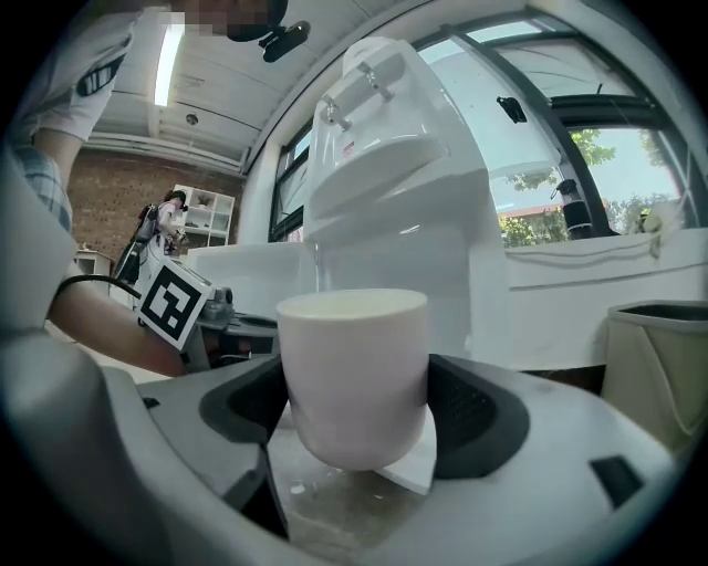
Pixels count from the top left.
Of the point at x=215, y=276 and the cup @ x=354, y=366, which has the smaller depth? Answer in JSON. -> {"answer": "cup @ x=354, y=366"}
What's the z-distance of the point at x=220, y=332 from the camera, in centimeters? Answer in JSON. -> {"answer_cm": 13.7}
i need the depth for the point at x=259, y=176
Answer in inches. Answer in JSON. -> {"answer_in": 80.3}
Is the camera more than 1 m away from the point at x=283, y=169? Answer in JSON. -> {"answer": true}
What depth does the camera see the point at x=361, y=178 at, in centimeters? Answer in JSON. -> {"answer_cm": 19.0}
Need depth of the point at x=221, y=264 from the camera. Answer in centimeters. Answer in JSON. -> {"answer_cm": 30.9}
